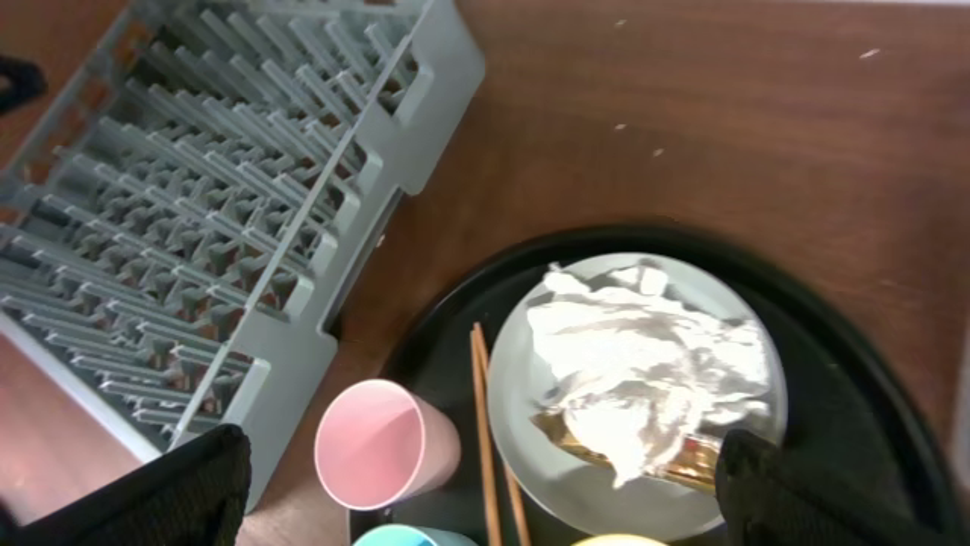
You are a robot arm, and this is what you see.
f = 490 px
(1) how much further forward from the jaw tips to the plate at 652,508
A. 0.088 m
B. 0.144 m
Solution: B.
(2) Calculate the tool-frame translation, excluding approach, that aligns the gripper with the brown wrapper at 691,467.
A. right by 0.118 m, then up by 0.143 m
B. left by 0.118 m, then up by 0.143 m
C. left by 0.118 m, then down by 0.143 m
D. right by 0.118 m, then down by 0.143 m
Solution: D.
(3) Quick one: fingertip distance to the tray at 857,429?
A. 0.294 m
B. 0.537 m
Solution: A.
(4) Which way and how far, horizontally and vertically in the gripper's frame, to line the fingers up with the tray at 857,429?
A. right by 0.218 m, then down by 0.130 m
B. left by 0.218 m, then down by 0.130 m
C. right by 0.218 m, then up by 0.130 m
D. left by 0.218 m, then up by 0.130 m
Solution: A.
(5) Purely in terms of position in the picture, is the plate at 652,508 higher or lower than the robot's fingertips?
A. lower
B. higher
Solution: A.
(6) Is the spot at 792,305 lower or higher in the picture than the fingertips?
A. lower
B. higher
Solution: B.
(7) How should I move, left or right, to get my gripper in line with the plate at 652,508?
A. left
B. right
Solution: B.
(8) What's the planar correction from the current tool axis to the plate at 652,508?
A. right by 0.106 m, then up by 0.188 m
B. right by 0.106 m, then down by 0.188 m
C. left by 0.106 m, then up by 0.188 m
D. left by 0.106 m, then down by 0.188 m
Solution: B.
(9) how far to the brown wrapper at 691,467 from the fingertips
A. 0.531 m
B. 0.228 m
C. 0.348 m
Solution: B.
